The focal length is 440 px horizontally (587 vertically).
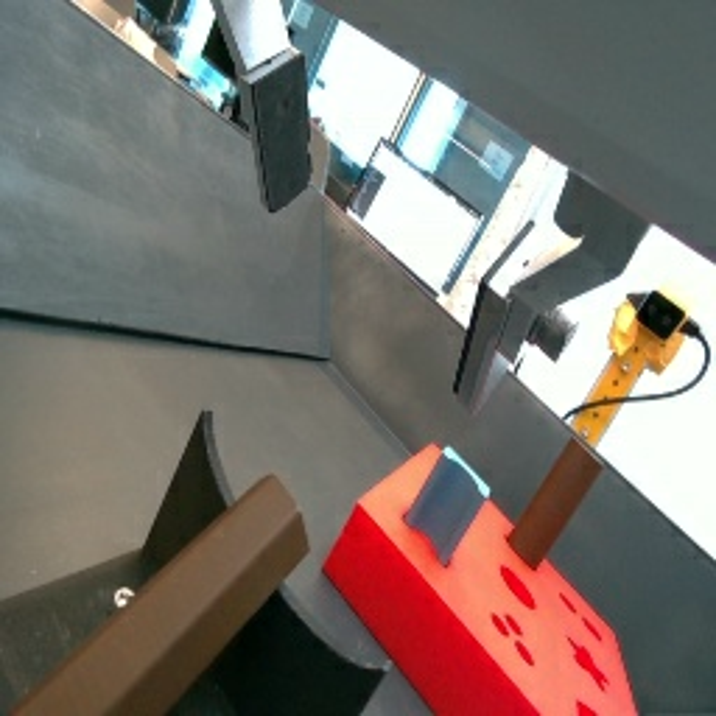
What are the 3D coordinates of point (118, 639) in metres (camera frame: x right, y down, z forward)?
(-0.075, 0.068, 0.140)

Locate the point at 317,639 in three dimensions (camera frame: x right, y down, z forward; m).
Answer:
(-0.013, 0.085, 0.175)

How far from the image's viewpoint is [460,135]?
4.287 metres

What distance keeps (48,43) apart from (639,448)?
2476mm

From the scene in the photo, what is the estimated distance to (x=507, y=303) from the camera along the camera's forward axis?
0.336ft

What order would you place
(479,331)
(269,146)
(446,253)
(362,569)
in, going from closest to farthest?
(479,331)
(269,146)
(362,569)
(446,253)

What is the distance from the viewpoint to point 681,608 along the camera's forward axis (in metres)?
0.465

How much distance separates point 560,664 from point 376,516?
6.35 inches

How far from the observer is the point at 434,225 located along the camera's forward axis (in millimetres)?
2457

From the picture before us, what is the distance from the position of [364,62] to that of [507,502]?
15.775 feet

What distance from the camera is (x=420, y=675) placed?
28.4 centimetres

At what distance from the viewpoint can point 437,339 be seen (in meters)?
0.608

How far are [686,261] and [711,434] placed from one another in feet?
2.282

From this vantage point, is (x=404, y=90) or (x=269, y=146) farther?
(x=404, y=90)

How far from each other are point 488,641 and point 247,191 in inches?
17.22

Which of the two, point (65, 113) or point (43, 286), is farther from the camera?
point (65, 113)

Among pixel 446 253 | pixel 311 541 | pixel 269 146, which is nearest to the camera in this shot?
pixel 269 146

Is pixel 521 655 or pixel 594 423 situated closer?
pixel 521 655

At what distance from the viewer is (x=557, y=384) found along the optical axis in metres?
1.972

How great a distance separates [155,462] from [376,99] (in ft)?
15.728

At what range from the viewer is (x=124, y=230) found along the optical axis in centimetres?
37.1

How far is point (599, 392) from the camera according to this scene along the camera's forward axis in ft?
1.871

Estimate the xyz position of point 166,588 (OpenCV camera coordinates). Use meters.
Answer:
(-0.064, 0.060, 0.150)
